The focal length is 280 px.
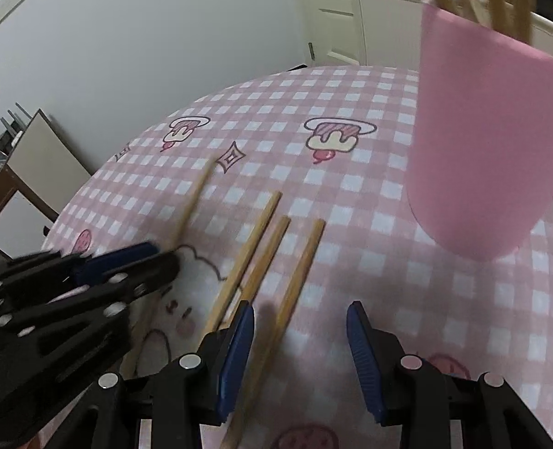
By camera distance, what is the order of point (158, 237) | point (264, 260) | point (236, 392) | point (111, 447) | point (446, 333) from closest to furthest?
point (111, 447)
point (236, 392)
point (446, 333)
point (264, 260)
point (158, 237)

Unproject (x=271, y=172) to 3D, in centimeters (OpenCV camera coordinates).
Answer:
(-0.4, -3.5, 18.9)

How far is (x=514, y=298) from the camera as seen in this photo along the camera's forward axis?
3.94 inches

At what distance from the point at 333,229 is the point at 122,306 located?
11.1 cm

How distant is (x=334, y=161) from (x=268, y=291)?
0.307ft

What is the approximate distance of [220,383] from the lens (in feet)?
0.238

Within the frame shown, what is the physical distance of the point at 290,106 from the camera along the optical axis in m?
0.232

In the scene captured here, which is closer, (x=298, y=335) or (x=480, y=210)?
(x=480, y=210)

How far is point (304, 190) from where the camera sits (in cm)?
17.3

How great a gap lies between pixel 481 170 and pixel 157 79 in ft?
4.941

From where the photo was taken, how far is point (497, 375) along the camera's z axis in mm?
58

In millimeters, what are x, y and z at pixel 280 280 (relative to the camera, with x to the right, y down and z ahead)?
(2, 28, 143)

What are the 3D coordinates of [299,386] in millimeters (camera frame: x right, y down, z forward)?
(9, 71, 111)

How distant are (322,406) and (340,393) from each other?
0.010 m

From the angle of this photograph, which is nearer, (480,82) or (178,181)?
(480,82)

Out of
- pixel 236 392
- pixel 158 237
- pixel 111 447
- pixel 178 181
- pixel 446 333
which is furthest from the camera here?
pixel 178 181

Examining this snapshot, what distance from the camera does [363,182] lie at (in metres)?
0.164

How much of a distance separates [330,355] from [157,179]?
0.191 metres

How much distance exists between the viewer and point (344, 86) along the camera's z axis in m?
0.232

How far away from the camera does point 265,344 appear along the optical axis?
4.95 inches

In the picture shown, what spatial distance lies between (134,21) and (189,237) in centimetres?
137.3

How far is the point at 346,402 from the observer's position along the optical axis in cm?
10.1

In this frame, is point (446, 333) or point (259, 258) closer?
point (446, 333)
